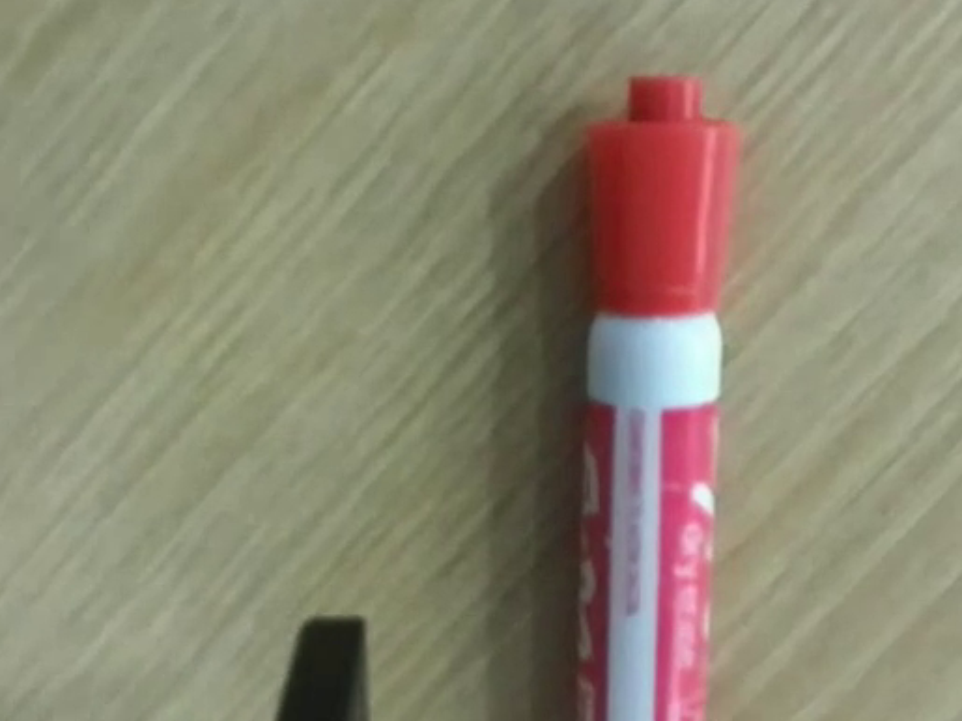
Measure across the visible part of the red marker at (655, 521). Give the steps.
Physical size: about 1.7 cm
Edge pixels: (582, 520), (713, 523)
Apparent size = sqrt((713 - 582)^2 + (523 - 520)^2) = 131 px
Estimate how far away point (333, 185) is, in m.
0.170
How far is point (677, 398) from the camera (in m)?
0.168
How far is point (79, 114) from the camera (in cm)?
16.5
